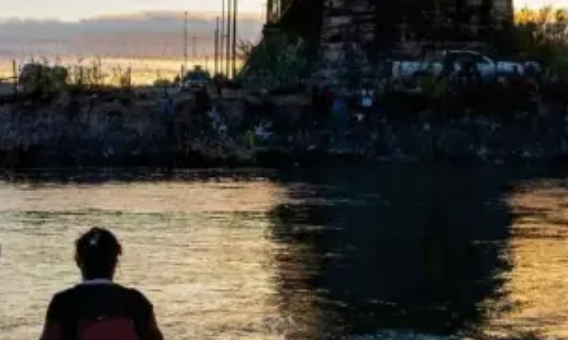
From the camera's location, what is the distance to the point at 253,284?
14.1 meters

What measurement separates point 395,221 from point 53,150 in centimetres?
1696

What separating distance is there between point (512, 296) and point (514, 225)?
6.83 metres

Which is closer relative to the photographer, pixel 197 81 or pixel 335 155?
pixel 335 155

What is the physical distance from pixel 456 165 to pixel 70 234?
17.0 metres

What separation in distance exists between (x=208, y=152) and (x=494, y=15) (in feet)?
38.3

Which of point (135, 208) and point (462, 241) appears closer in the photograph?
point (462, 241)

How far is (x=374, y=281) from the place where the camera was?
14.5 meters

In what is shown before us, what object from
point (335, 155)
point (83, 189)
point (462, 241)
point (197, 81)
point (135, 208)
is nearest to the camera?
point (462, 241)

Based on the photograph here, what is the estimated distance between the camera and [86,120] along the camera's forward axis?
36096 mm

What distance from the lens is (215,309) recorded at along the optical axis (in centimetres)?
1255

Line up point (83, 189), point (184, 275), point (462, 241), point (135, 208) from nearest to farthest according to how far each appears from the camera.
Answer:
point (184, 275), point (462, 241), point (135, 208), point (83, 189)

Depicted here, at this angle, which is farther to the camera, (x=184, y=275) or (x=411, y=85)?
(x=411, y=85)

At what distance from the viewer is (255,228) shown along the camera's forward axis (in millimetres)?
19500

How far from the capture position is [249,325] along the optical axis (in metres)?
11.7

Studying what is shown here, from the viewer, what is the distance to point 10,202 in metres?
23.7

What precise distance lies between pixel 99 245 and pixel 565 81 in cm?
3045

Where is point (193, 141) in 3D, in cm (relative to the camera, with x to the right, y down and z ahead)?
(-245, -78, 3514)

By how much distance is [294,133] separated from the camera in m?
35.6

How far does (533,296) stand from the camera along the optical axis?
13.3 metres

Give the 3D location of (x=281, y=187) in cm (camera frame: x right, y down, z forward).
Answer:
(-6, 37, 2747)

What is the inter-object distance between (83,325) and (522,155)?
28331mm

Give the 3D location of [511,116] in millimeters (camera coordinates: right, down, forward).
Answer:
(6186, -1458, 35612)
